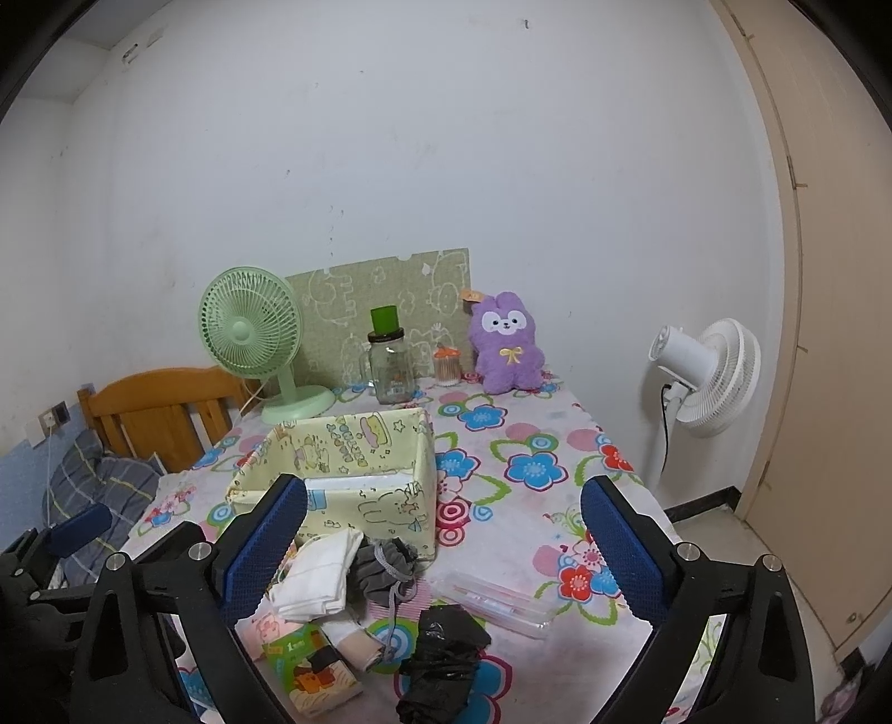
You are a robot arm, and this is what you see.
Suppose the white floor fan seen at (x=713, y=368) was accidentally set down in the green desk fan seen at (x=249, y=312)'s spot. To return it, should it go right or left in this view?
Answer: right
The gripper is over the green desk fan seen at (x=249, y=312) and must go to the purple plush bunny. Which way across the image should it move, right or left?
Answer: right
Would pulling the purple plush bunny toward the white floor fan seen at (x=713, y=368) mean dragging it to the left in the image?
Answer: no
